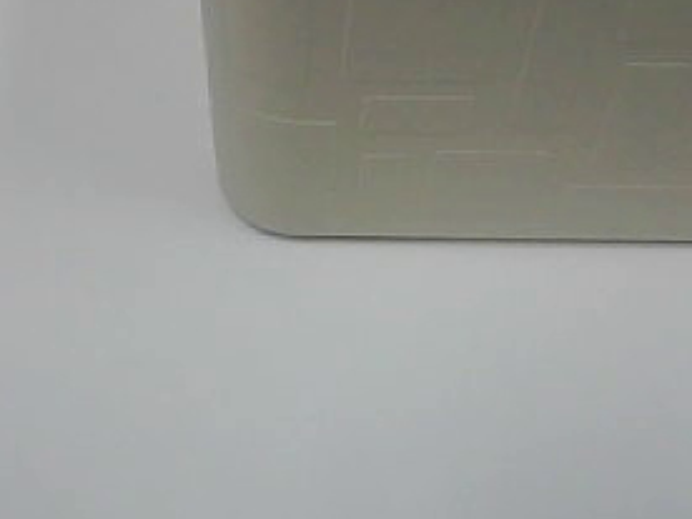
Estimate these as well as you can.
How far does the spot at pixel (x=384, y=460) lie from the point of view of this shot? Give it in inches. 16.5
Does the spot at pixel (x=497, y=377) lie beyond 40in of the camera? no
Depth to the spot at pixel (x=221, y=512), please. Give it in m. 0.401
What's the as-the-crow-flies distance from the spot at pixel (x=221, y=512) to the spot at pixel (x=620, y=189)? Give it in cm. 18.0
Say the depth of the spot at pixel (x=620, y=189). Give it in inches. 17.9
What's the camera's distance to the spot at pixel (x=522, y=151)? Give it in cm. 43.7
